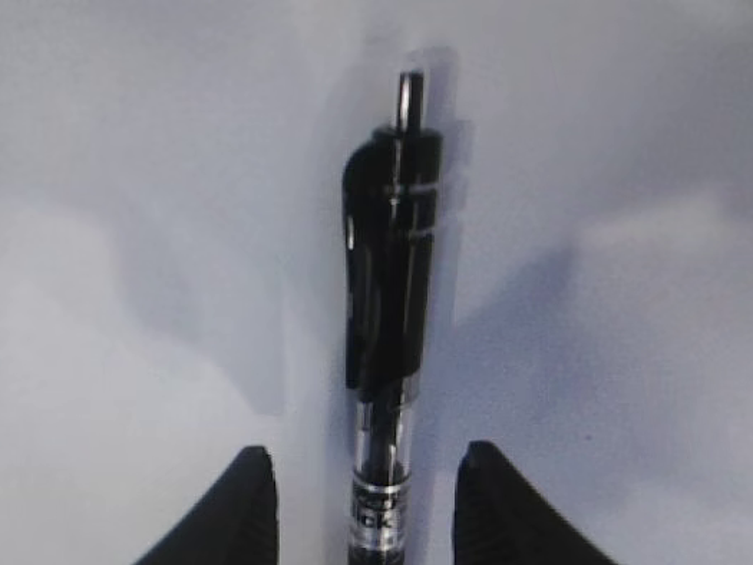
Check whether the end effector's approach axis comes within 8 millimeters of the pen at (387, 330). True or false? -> False
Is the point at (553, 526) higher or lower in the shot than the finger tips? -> The point at (553, 526) is lower in the shot.
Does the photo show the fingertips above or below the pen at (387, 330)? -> The fingertips appear below the pen at (387, 330) in the photo.
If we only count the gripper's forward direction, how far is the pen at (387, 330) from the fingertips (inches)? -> Close to 0.5 inches.
